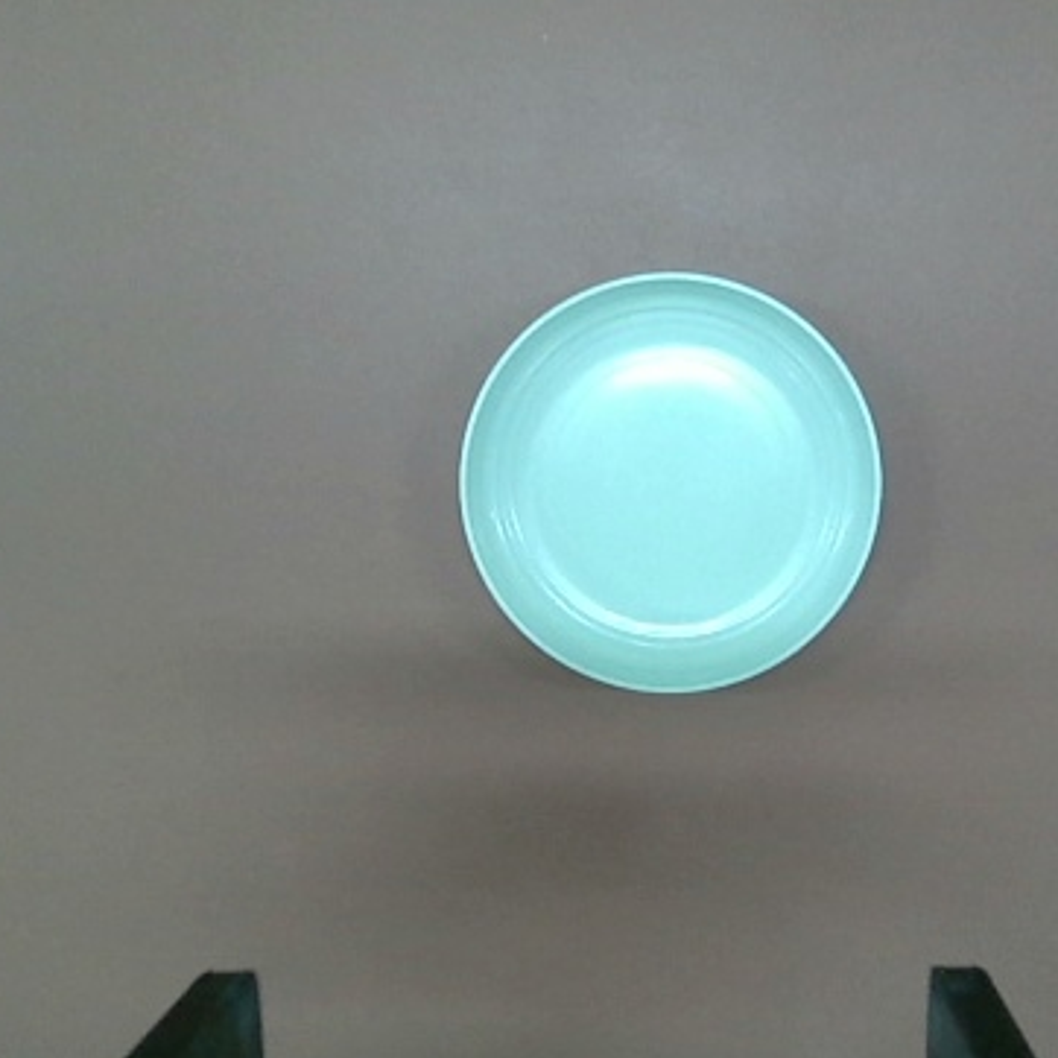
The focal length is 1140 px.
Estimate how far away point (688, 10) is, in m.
0.525
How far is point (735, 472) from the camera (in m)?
0.551
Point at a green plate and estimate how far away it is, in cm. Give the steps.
Position in the image: (670, 466)
Endpoints: (463, 483), (881, 483)
Span in pixels = 881 - 463 = 418 px
Actual span ~ 19.7 cm
Distance = focal length * actual span / span in pixels = 1140 * 19.7 / 418 = 53.7 cm
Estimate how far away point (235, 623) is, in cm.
56.4
